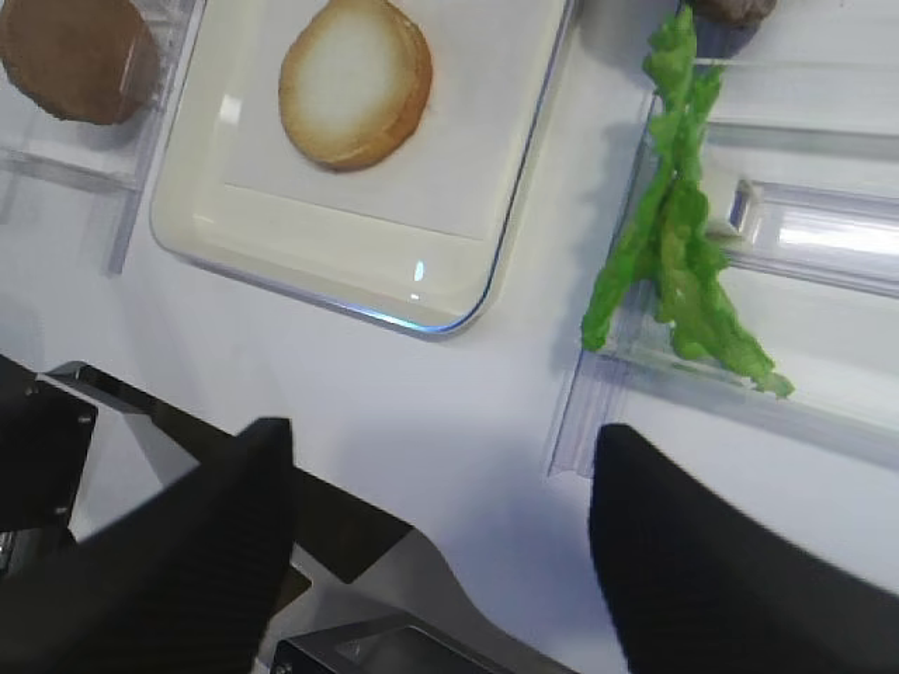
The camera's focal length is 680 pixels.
- lateral correction for the tray @ <416, 277>: Left
- the tray @ <416, 277> ahead of fingertips along the gripper's pointing direction: 0.232 m
